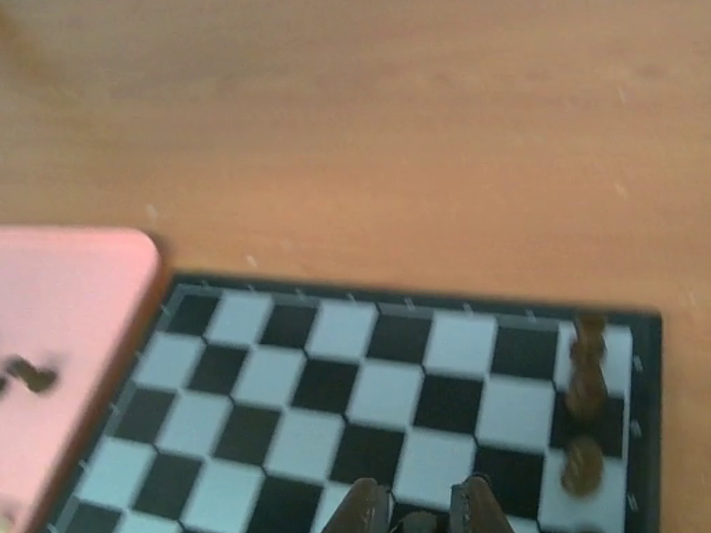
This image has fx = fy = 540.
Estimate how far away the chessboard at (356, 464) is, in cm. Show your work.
Real span: about 28.2 cm
Endpoints: (79, 464), (659, 464)
Span in pixels = 659 - 79 = 580 px
Depth = focal length * real span / span in pixels = 540 * 28.2 / 580 = 26.3 cm
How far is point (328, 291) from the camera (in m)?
0.304
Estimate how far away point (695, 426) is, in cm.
24.5
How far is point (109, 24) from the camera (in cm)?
55.5
